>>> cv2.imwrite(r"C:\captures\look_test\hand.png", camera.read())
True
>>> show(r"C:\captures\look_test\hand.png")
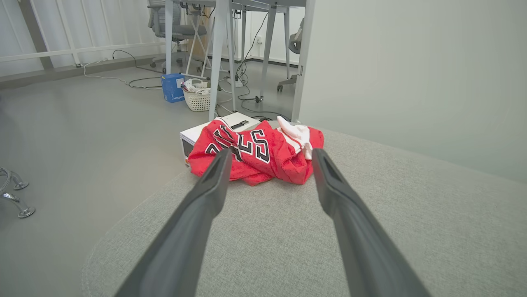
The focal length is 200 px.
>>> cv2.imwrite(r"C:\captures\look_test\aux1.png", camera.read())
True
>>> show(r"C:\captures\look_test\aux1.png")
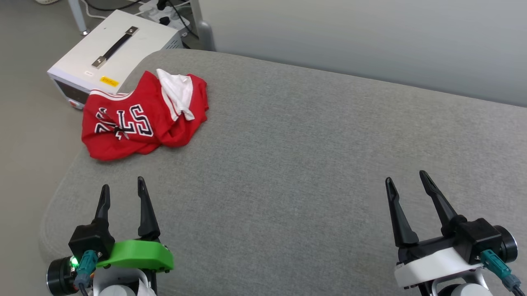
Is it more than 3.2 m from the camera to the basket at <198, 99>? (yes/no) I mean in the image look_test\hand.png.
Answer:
No.
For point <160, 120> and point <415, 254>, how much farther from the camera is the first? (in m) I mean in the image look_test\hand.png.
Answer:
~1.074 m.
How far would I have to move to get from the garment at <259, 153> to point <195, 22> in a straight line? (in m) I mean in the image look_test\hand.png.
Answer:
~2.420 m.
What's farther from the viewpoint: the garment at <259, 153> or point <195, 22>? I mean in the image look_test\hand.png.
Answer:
Point <195, 22>.
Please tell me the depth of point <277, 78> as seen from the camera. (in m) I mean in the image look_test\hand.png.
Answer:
~2.352 m.
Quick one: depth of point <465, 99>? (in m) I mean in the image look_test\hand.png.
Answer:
~0.502 m.
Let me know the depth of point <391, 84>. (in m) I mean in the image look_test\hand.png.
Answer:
~0.584 m.
